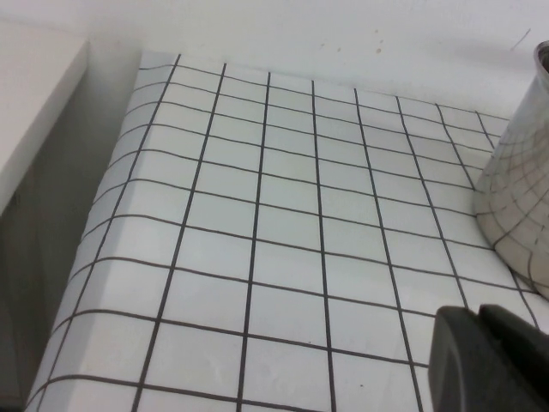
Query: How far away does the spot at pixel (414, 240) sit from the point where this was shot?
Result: About 384 millimetres.
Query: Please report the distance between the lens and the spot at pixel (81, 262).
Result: About 315 millimetres.
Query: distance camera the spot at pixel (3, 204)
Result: About 352 millimetres.
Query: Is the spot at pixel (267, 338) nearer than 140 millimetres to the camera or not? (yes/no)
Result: No.
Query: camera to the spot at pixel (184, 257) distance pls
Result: About 319 millimetres.
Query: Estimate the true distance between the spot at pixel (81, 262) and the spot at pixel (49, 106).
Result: About 186 millimetres.
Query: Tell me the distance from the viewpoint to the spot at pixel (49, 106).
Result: About 437 millimetres.
